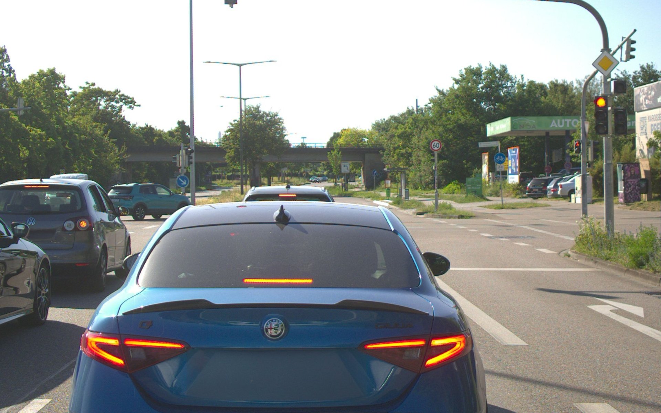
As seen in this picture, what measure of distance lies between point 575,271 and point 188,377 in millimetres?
16902

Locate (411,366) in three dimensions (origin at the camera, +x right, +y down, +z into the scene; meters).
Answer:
(0.33, 0.65, 4.67)

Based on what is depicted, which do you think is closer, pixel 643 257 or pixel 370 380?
pixel 370 380

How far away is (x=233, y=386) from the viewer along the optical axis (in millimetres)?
4582

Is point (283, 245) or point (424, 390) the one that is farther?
point (283, 245)

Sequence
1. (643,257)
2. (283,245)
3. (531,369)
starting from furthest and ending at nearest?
(643,257) > (531,369) > (283,245)

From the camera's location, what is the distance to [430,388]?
183 inches

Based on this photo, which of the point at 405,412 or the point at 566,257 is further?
the point at 566,257

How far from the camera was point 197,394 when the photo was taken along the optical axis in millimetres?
4618

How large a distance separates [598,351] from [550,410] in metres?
3.20

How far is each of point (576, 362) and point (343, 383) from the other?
6037 mm

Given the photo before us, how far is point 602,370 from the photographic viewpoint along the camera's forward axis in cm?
989

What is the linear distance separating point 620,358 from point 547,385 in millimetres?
1870

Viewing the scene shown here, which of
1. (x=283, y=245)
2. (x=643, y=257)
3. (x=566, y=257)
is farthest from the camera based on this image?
(x=566, y=257)

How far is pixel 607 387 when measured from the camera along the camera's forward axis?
29.3ft

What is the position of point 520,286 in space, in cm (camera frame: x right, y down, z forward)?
(293, 127, 1800)

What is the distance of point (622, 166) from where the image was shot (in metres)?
62.4

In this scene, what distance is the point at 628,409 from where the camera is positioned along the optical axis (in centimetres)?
818

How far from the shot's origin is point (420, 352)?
4689 millimetres

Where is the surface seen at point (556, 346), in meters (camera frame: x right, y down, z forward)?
(2.19, 1.38, 11.33)

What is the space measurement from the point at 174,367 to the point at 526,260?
19.4 m

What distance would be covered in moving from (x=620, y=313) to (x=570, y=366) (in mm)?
4515

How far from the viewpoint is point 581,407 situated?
8.19 meters
